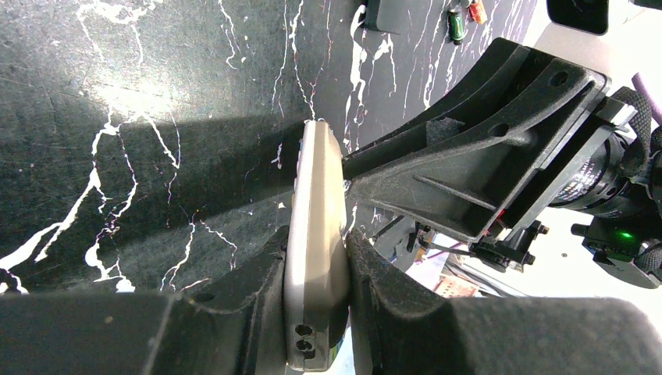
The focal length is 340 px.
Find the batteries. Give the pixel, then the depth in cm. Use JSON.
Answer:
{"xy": [457, 23], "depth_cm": 31.1}

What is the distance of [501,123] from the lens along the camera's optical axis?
160 mm

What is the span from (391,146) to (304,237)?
0.102 meters

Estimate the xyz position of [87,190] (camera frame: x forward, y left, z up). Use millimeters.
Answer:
(121, 86, 0)

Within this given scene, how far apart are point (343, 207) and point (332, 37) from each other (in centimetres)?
10.7

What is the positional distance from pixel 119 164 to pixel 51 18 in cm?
5.0

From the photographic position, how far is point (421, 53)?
290 mm

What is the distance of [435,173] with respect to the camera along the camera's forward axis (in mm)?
176

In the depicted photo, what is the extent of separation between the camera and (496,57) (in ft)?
0.620

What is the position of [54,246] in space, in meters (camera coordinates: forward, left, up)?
(0.119, 0.096, -0.020)

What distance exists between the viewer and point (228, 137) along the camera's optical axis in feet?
0.530

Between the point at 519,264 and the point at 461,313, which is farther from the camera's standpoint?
the point at 519,264

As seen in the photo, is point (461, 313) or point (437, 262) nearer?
point (461, 313)

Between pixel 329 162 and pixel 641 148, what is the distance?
18.2cm

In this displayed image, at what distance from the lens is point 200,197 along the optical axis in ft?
0.532

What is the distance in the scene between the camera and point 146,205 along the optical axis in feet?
0.464

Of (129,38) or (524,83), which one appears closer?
(129,38)

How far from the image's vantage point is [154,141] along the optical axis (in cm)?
13.4
